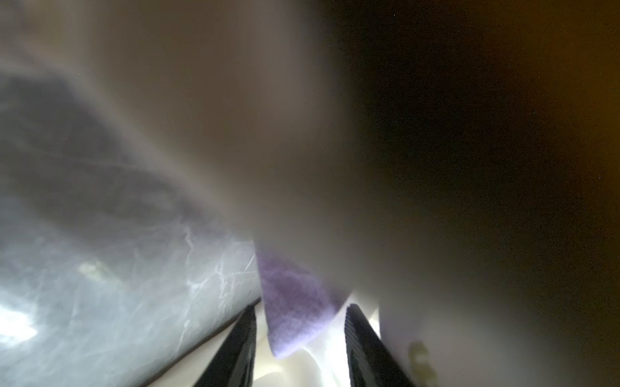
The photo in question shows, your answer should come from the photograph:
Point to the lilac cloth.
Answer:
[295, 306]

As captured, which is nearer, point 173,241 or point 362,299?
point 173,241

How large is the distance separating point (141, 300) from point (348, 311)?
81 mm

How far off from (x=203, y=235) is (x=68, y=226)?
4.2 centimetres

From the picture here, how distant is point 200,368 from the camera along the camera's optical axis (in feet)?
0.401

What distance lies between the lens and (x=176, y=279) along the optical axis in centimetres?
9.6

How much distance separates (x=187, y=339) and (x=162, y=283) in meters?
0.047

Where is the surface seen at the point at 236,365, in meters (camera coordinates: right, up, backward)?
(-0.020, -0.044, -0.063)

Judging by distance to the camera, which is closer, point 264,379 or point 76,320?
point 76,320

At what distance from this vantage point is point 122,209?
2.69 inches

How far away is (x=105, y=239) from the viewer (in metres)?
0.069

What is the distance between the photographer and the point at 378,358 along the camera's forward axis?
0.068 metres

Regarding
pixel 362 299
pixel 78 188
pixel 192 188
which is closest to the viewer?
pixel 78 188

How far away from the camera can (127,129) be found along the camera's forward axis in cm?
6.0

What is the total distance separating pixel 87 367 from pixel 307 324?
0.270 ft

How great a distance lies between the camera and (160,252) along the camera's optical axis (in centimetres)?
8.5

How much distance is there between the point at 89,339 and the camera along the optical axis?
0.258ft

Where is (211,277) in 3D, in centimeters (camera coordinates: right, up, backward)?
(-4.9, -3.9, -11.2)
